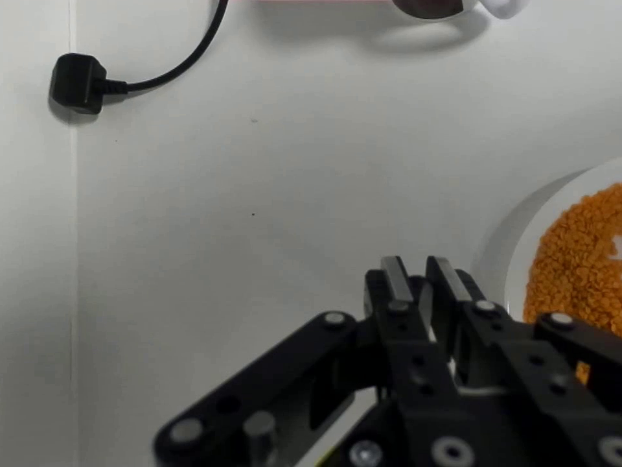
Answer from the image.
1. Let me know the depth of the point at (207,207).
Along the camera's viewing axis, the point at (207,207) is 39.6 centimeters out.
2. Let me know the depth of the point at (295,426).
Along the camera's viewing axis, the point at (295,426) is 9.9 centimeters out.
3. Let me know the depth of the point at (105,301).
Along the camera's viewing axis, the point at (105,301) is 42.9 centimeters out.
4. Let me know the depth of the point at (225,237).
Along the camera's viewing axis, the point at (225,237) is 38.5 centimeters out.
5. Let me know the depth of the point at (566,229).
Along the camera's viewing axis, the point at (566,229) is 26.9 centimeters out.
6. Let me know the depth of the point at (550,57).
Along the camera's viewing axis, the point at (550,57) is 30.6 centimeters out.
